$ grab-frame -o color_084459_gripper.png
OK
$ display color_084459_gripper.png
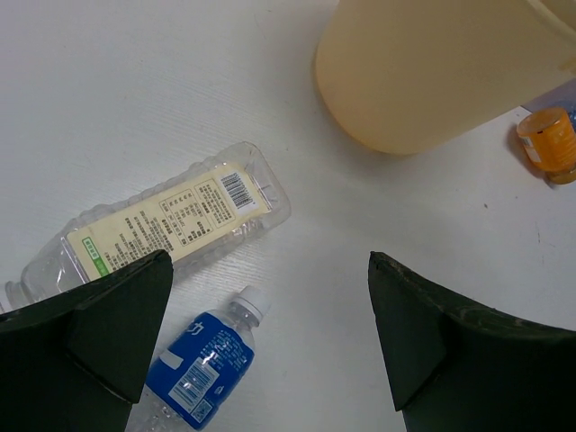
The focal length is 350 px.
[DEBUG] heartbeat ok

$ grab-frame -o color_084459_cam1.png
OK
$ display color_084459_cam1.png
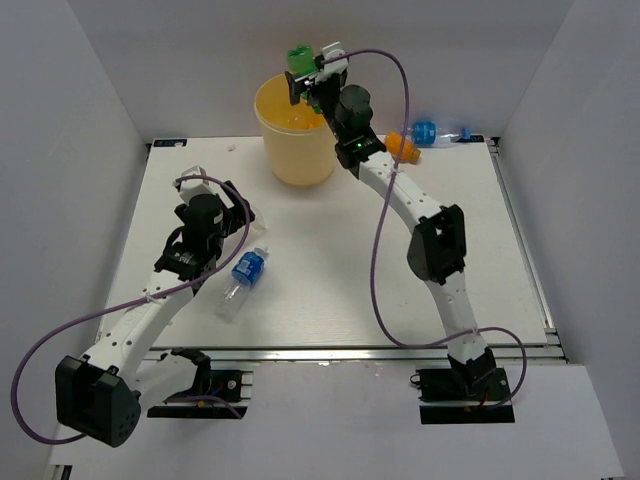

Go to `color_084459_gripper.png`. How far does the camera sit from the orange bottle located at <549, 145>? 517 mm.
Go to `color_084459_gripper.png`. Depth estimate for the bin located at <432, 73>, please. 307 mm.
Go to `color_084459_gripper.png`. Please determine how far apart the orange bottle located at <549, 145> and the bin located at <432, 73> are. 339 mm.
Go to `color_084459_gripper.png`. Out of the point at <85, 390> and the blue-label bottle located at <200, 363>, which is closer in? The point at <85, 390>.
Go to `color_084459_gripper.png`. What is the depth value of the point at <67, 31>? 345 mm.
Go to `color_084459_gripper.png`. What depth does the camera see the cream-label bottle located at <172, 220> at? 259 mm.
